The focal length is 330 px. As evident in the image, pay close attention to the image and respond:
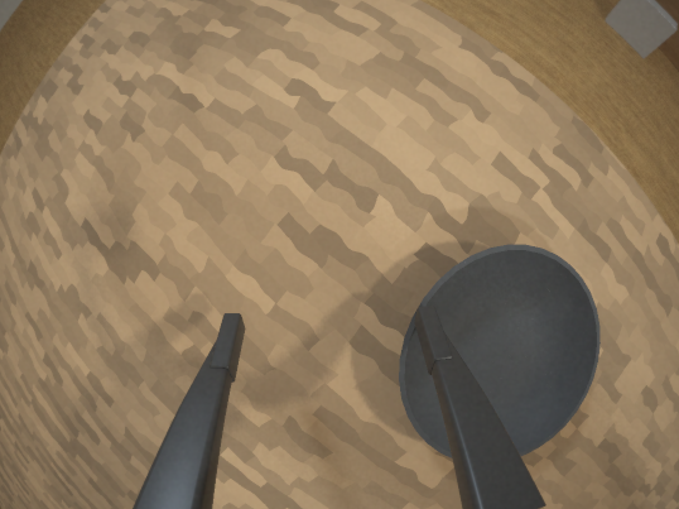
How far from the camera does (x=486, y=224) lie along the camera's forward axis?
185 millimetres

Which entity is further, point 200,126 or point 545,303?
point 200,126

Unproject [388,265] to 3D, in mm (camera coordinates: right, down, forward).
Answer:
(28, 7, 189)

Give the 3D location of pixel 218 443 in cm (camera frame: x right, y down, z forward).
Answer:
(-4.4, 7.0, 10.0)

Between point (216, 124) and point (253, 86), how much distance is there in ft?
0.12

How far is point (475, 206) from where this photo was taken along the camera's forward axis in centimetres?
18.6

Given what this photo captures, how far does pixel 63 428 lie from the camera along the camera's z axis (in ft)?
0.67

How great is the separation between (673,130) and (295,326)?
1.97 meters

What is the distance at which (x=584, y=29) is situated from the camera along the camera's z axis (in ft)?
3.26

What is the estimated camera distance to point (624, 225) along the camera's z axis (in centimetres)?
17.5

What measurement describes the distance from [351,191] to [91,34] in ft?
1.14

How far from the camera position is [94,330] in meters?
0.20

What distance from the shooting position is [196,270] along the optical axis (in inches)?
7.83

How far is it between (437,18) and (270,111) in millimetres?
146

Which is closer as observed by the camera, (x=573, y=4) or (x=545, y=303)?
(x=545, y=303)

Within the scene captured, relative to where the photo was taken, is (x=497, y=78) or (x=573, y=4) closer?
(x=497, y=78)

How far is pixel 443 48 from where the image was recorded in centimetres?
19.3
